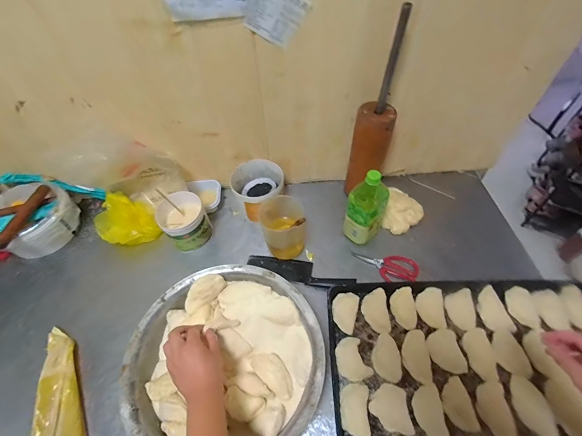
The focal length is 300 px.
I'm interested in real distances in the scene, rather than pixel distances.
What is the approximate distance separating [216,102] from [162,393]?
0.637 meters

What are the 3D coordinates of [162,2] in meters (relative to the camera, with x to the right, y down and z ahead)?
(-0.239, -0.401, 0.551)

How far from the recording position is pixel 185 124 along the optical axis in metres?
0.762

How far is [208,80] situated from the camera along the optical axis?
66.9 cm

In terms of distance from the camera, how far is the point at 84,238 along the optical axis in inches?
34.41

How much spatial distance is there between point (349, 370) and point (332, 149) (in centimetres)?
58.1

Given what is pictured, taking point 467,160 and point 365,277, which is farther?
point 467,160

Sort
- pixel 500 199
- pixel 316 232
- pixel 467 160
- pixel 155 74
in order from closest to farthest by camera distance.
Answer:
pixel 155 74, pixel 316 232, pixel 467 160, pixel 500 199

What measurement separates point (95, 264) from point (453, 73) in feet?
3.647

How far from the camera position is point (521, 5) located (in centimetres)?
62.7

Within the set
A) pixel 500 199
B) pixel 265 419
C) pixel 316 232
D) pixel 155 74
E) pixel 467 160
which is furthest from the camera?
pixel 500 199

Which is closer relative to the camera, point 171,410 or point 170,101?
point 171,410

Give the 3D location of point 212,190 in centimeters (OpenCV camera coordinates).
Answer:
(-24.0, -8.5, 90.9)

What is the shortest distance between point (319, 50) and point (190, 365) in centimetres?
66.3

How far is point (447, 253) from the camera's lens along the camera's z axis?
800 millimetres

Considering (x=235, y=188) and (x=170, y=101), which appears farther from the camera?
(x=235, y=188)

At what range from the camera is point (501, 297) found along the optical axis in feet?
2.313

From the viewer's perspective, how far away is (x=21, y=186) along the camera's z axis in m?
0.855

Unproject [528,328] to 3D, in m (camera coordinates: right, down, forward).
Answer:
(0.532, 0.249, 0.664)

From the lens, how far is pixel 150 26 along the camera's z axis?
1.922ft

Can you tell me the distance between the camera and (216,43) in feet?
1.992

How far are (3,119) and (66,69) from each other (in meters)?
0.247

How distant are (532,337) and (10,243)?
4.093 ft
